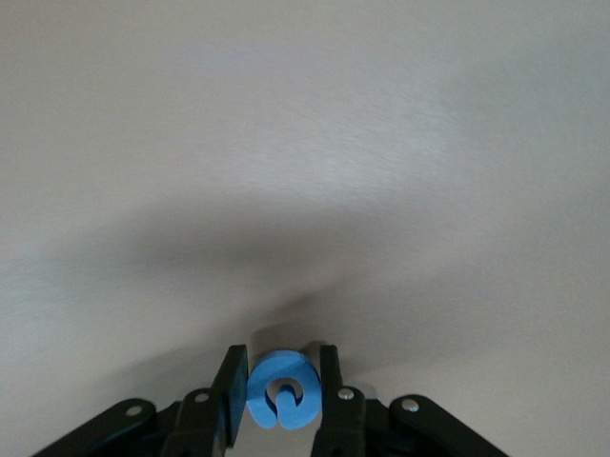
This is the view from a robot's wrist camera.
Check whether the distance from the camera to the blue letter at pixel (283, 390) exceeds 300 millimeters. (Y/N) N
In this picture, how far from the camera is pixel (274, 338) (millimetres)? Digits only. 158
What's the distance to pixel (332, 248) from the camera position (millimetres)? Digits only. 156
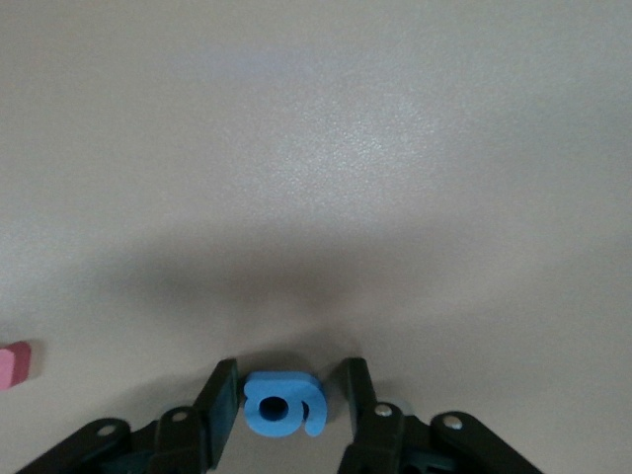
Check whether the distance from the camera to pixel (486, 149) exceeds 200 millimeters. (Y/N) N
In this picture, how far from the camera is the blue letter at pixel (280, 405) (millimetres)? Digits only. 154
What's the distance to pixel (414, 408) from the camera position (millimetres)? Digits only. 156
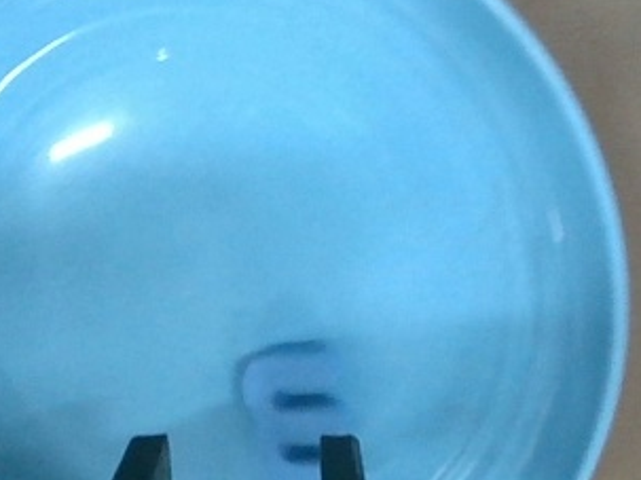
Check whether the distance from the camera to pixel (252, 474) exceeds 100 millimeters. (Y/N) Y
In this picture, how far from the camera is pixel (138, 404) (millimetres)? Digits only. 210
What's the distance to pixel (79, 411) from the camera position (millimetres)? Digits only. 211
